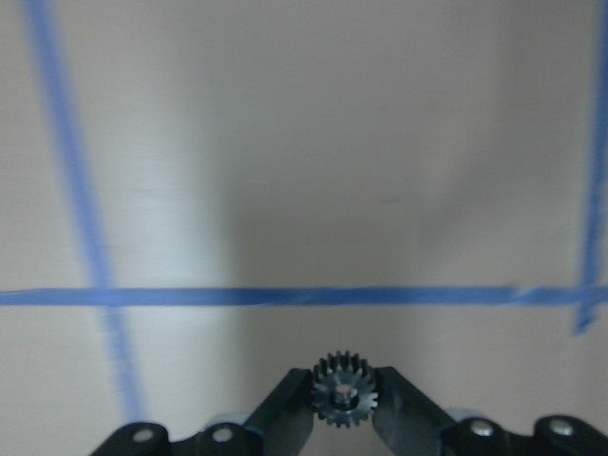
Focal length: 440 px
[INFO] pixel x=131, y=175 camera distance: 21.4 cm
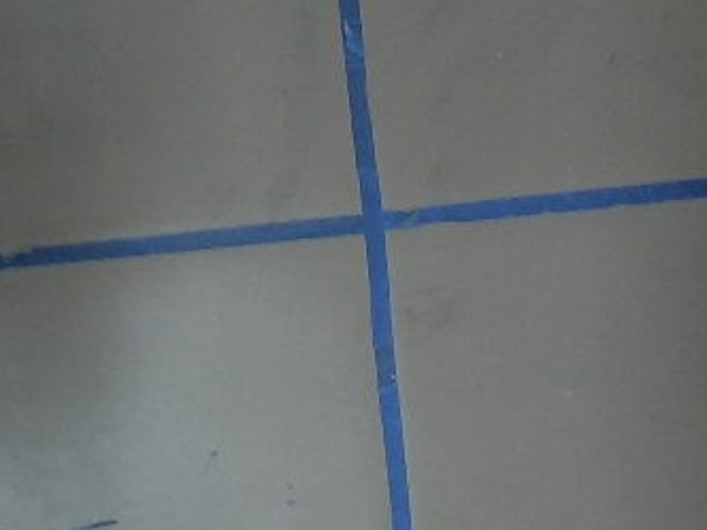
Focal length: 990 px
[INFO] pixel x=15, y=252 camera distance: 50.7 cm
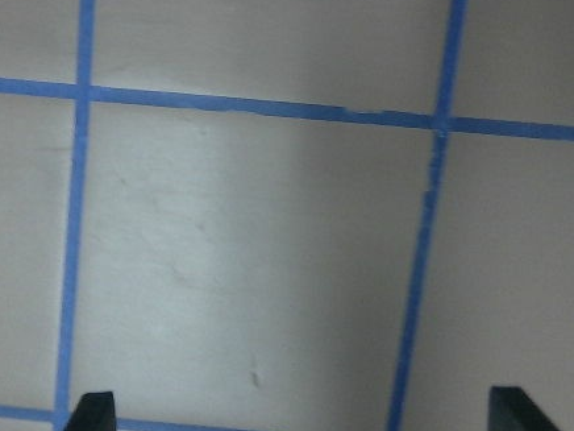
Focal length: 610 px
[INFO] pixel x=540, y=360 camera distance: 44.6 cm
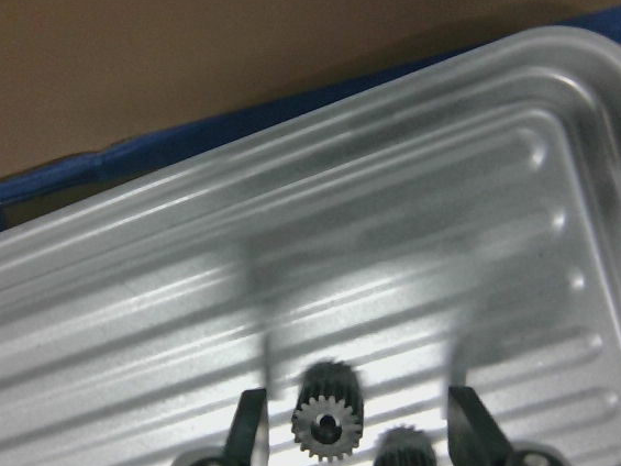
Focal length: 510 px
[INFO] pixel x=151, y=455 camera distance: 17.0 cm
